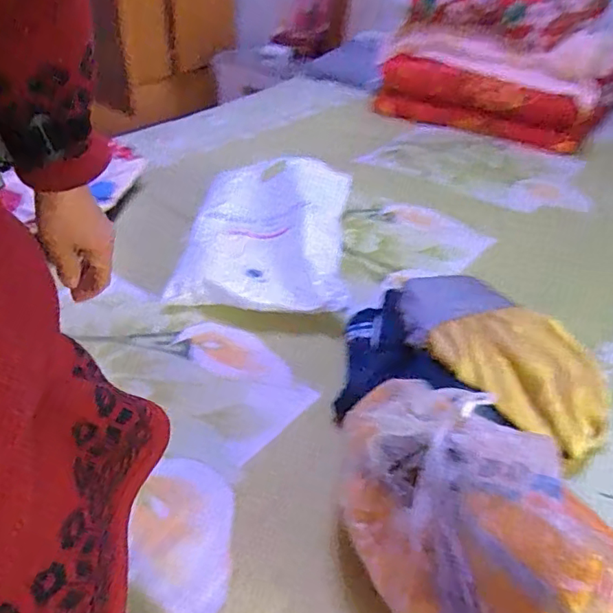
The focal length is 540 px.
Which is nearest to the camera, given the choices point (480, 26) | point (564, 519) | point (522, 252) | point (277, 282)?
point (564, 519)

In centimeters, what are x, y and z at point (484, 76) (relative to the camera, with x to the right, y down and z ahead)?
(45.6, -59.8, 141.4)

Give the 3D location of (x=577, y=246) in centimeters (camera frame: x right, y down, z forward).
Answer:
(56.6, -12.9, 117.9)

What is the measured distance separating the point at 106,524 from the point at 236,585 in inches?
7.29

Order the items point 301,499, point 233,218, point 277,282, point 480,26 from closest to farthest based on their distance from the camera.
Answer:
point 301,499, point 277,282, point 233,218, point 480,26

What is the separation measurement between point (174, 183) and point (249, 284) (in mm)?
503

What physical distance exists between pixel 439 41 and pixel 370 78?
277mm

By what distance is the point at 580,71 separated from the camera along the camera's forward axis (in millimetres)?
1486

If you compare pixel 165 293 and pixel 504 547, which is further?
pixel 165 293

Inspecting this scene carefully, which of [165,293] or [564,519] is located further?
[165,293]

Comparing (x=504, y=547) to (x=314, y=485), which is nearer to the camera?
(x=504, y=547)

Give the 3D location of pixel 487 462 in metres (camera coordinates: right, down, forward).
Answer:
(0.155, 0.134, 0.487)

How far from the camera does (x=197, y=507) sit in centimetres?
59.0

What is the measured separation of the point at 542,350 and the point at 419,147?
89.0 centimetres

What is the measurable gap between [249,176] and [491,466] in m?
0.76

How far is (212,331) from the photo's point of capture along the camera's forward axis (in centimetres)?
82.1

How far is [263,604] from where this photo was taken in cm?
52.4

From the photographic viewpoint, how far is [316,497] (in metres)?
0.60

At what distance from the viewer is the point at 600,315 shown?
1175mm

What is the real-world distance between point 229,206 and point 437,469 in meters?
0.65

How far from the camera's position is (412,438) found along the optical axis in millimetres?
528

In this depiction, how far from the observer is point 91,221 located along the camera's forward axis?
17.51 inches

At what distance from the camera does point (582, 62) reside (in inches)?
57.84
